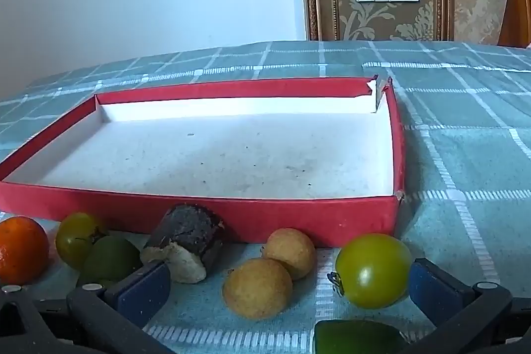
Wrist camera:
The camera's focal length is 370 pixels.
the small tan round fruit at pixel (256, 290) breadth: 30 mm
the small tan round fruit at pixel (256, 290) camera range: 148 mm
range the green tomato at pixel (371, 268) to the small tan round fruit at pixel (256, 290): 49 mm
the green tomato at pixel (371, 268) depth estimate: 148 mm
